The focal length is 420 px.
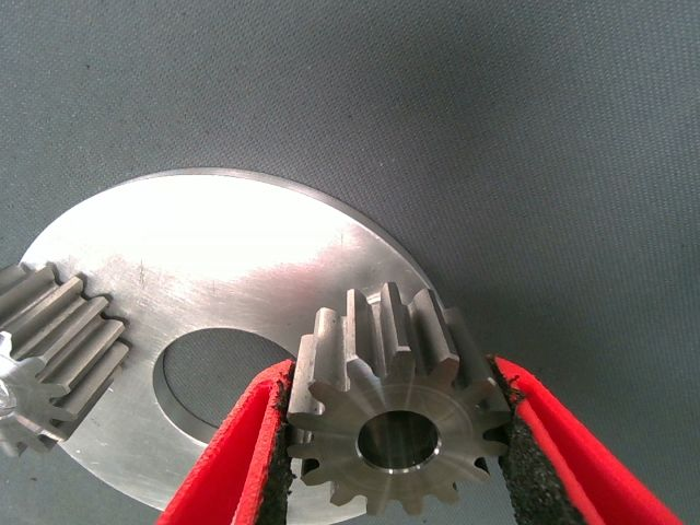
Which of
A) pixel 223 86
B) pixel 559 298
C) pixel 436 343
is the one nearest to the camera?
pixel 436 343

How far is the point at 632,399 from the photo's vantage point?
13.3 cm

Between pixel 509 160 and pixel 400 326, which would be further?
pixel 509 160

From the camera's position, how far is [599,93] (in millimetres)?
95

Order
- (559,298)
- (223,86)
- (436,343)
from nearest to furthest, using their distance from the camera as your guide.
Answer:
(436,343) → (223,86) → (559,298)

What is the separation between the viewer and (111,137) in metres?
0.103

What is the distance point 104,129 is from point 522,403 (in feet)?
0.368

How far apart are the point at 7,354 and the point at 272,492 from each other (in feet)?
0.220

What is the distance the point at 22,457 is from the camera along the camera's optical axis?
0.512 feet

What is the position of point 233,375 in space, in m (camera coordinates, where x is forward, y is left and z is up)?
(0.134, 0.038, -0.033)

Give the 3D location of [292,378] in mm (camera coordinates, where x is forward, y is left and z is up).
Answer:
(84, 12, -22)

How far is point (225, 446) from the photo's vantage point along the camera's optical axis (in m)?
0.068

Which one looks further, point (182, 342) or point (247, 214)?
point (182, 342)

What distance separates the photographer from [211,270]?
0.111 m

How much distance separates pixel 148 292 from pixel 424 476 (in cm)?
8.4

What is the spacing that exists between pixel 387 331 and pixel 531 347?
0.069m

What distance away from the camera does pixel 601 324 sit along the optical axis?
0.121m

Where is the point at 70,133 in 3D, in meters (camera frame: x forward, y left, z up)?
(0.104, 0.070, 0.034)

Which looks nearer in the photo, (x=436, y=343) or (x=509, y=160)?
(x=436, y=343)

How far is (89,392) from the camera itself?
10.3 cm

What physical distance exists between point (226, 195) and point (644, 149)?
10.1 cm

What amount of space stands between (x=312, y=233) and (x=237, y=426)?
1.97 inches

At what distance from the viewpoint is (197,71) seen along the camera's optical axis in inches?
3.79
